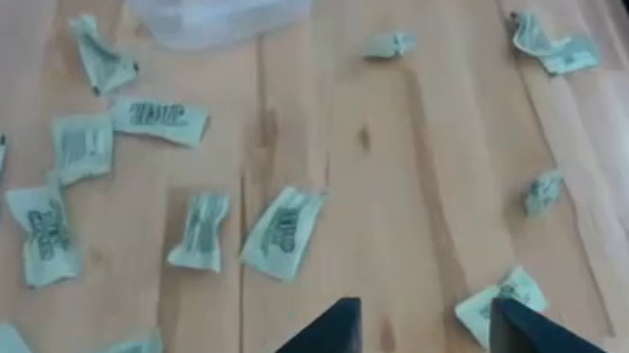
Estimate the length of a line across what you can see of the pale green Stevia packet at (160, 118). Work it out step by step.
Physical size ~ 5.9 cm
Edges: (111, 108), (202, 128)
Size in the image = sqrt((202 - 111)**2 + (128 - 108)**2) = 93 px
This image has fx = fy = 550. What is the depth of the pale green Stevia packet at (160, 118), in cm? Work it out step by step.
Distance = focal length * physical size / size in the image = 550 * 5.9 / 93 = 34.9 cm
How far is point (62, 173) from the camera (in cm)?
31.9
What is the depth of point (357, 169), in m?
0.368
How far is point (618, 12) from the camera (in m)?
0.523
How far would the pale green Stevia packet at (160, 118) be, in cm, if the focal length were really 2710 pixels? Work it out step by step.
Distance = focal length * physical size / size in the image = 2710 * 5.9 / 93 = 171.9 cm
